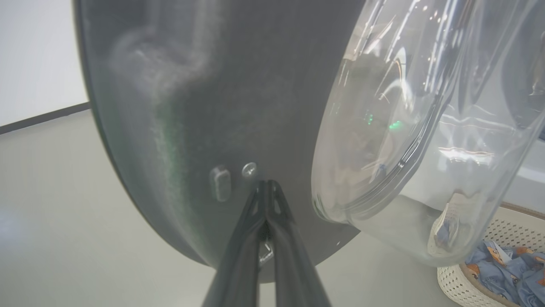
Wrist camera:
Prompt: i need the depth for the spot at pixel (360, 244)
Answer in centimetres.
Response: 53.2

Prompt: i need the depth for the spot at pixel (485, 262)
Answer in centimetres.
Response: 43.5

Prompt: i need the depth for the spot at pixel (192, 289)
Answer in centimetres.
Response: 52.3

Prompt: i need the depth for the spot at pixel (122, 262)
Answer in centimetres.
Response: 56.7

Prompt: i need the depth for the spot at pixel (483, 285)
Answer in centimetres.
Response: 41.0

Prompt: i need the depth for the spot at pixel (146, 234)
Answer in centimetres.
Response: 62.1

